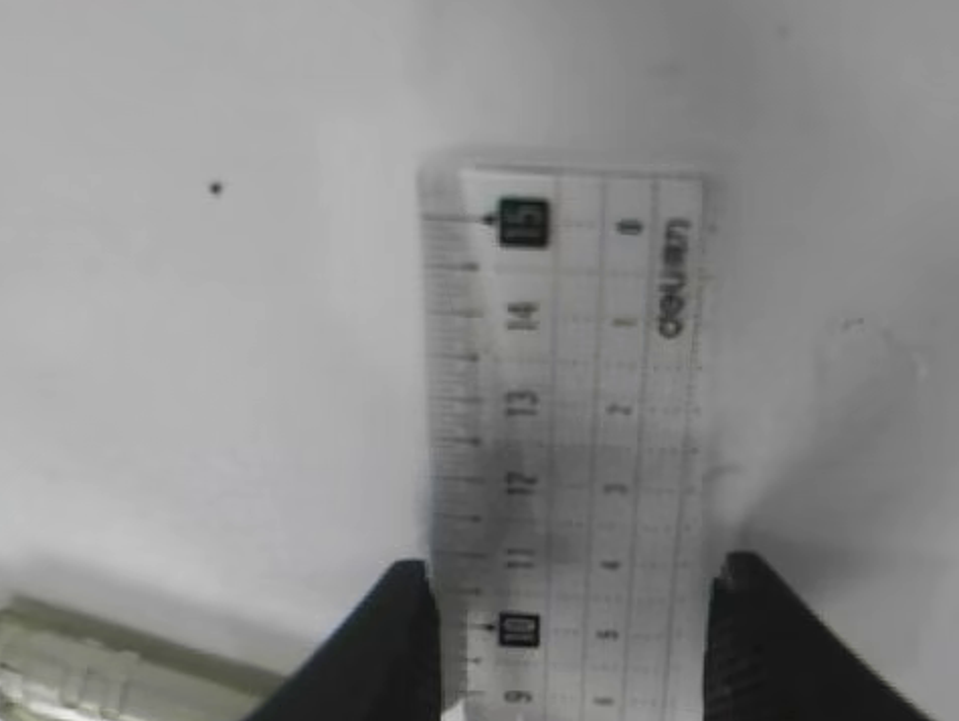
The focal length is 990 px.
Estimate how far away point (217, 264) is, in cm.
10.1
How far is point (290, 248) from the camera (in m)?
0.10
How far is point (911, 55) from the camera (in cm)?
8.7
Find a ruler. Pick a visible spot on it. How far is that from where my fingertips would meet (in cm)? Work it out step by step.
Where the fingertips would meet: at (567, 585), depth ≈ 12.1 cm
Ruler: at (561, 272), depth ≈ 10.0 cm
Ahead = object depth - fingertip depth = 10.0 - 12.1 = -2.1 cm
Right of the fingertips ≈ 0.0 cm
Down from the fingertips ≈ -3.6 cm
Distance = √(ahead² + right² + down²) = √((-2.1)² + 0.0² + (-3.6)²) = 4.2 cm
